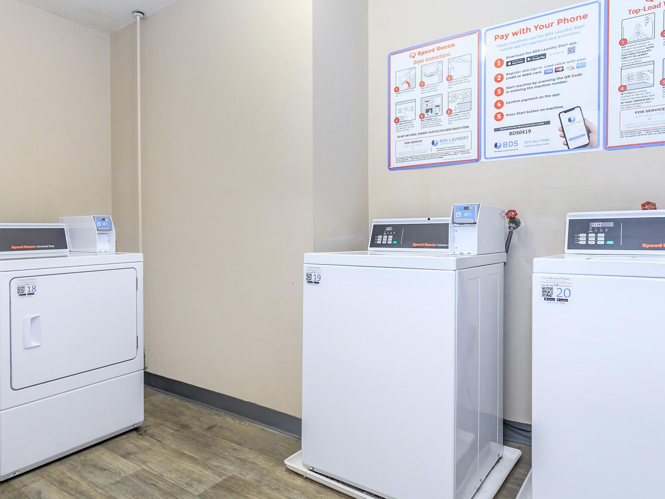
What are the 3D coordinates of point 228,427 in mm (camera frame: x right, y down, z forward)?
(-538, 912, 2340)

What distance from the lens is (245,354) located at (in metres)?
2.43

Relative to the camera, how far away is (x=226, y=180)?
247cm

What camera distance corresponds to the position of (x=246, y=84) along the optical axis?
7.78 ft

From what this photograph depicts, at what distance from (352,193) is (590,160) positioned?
3.54 ft

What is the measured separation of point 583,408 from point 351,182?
149 centimetres

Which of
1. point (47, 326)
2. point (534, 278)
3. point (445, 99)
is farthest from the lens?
point (445, 99)

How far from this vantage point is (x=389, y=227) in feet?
6.58

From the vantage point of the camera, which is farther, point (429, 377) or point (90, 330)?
point (90, 330)

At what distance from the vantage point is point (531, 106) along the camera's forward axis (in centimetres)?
210

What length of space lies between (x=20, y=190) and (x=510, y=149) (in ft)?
8.98

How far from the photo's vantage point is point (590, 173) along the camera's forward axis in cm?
200

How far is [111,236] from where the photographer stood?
236 centimetres

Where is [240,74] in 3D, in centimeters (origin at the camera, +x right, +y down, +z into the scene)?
(-49, -93, 239)

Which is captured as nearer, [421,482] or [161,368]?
[421,482]

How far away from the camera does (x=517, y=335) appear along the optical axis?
2.16 meters

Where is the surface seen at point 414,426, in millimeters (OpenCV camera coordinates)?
(277, 607, 1603)

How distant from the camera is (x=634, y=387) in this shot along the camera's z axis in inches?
49.2

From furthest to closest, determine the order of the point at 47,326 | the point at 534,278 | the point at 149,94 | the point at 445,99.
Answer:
the point at 149,94 > the point at 445,99 > the point at 47,326 > the point at 534,278

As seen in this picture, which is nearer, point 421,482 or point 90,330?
point 421,482

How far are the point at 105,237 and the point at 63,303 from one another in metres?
0.49

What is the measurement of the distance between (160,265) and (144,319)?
0.39 m

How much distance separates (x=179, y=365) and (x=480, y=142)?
6.87 ft
